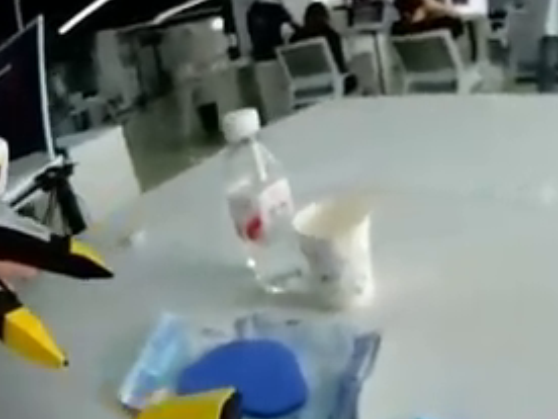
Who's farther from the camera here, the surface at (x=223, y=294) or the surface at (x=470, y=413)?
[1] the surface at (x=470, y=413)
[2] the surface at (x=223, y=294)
[2] the surface at (x=223, y=294)
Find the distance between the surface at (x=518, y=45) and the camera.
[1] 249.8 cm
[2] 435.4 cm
[1] 249.8 cm
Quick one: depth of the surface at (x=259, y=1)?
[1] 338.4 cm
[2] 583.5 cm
[1] 338.4 cm
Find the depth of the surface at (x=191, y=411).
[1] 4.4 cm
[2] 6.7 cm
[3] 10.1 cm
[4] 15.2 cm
[3] 10.1 cm
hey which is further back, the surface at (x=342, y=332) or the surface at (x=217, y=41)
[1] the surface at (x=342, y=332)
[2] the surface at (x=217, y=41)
[2] the surface at (x=217, y=41)
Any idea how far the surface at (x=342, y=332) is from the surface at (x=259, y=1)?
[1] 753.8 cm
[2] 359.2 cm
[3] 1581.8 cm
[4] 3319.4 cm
[2] 359.2 cm
